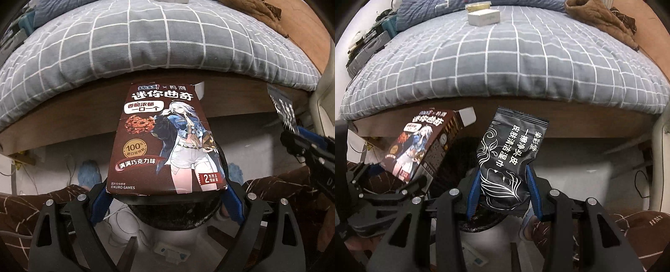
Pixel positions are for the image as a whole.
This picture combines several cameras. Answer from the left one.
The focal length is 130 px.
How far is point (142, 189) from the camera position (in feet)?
0.265

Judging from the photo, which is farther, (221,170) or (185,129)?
(185,129)

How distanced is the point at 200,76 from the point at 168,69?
5.7 centimetres

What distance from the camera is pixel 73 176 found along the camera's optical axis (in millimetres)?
497

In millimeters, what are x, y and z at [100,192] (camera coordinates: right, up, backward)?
(-47, -39, -77)

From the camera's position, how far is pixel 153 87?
161mm

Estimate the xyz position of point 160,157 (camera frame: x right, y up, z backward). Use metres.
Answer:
(-0.004, -0.015, -0.096)

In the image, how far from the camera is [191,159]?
9.6cm

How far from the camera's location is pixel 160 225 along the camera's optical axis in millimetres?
252

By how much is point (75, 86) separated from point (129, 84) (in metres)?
0.088

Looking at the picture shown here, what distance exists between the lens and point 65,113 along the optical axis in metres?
0.201

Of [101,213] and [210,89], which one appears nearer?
[101,213]

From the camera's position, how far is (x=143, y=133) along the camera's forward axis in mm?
111

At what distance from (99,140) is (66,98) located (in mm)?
440

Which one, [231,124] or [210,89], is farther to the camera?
[231,124]

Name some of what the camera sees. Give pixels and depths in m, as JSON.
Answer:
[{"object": "dark bag", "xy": [178, 215], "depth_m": 0.282}]

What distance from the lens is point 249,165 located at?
0.596 meters

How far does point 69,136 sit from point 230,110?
18.84 inches
